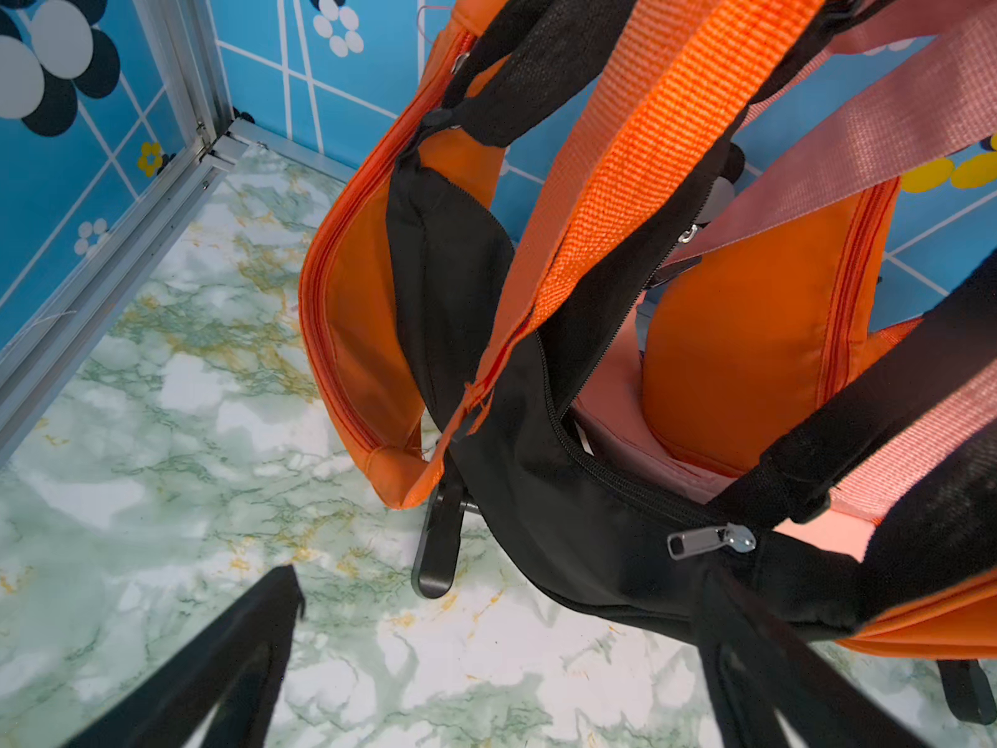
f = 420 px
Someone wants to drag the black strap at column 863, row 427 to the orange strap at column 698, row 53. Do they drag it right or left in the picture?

left

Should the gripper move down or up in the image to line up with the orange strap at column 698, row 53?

up

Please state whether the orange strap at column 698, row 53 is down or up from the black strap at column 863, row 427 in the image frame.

up

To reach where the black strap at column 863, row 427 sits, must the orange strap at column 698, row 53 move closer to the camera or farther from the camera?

farther

